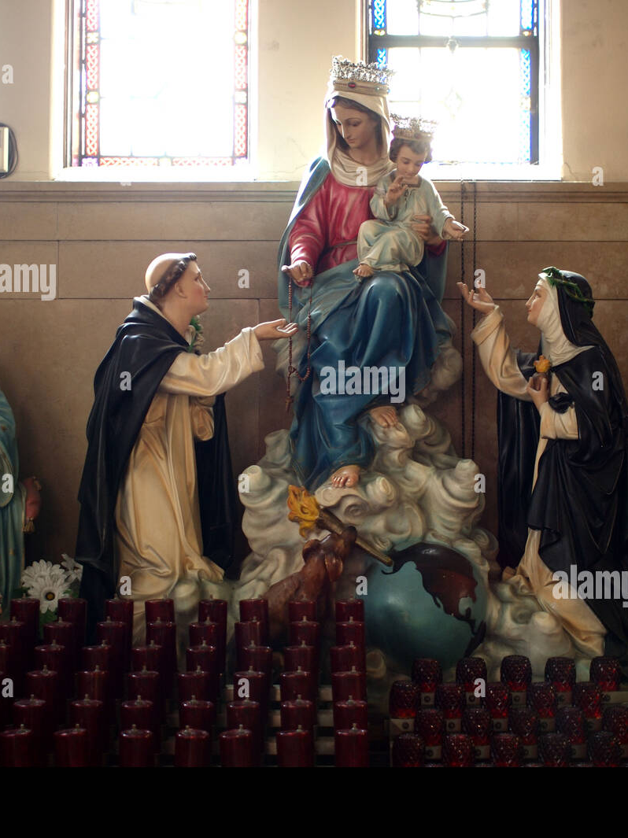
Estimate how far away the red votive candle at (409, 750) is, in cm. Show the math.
Endpoints: (407, 733), (407, 767)
Real size ≈ 13.4 cm
Size in the image = 767 - 733 = 34 px
Focal length ≈ 1250 px
Depth = focal length · real size / size in the image = 1250 · 13.4 / 34 = 492.6 cm
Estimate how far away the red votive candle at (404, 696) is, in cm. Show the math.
Endpoints: (404, 678), (404, 719)
Real size ≈ 16.8 cm
Size in the image = 719 - 678 = 41 px
Depth = focal length · real size / size in the image = 1250 · 16.8 / 41 = 512.2 cm
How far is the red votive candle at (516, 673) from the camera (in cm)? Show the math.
Endpoints: (516, 654), (516, 692)
Real size ≈ 16.5 cm
Size in the image = 692 - 654 = 38 px
Depth = focal length · real size / size in the image = 1250 · 16.5 / 38 = 542.8 cm
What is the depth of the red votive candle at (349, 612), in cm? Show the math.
Endpoints: (334, 610), (364, 610)
Real size ≈ 13.2 cm
Size in the image = 364 - 334 = 30 px
Depth = focal length · real size / size in the image = 1250 · 13.2 / 30 = 550.0 cm
